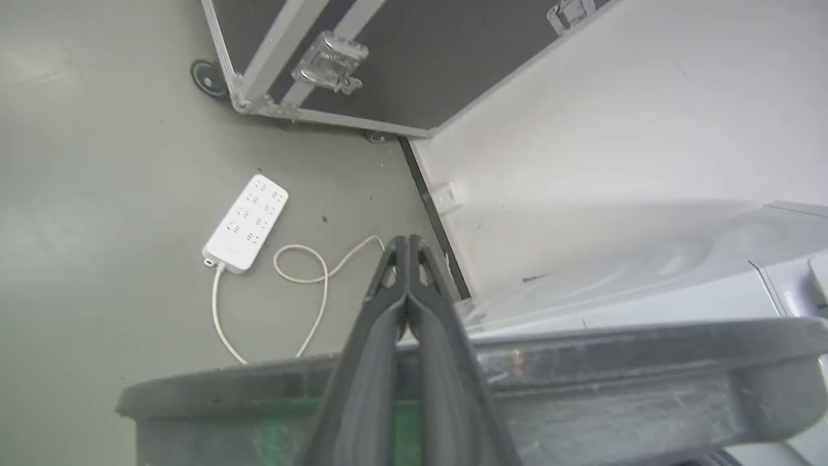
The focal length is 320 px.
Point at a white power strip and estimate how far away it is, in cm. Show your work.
Pixel: (234, 244)
Edge pixels: (226, 214), (264, 240)
Apparent size = √((264 - 226)² + (240 - 214)²) = 46 px
Actual size ≈ 9.9 cm
Depth = focal length · actual size / apparent size = 320 · 9.9 / 46 = 68.9 cm
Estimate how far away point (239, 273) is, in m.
0.67
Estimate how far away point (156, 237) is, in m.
0.61
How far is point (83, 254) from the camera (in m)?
0.52
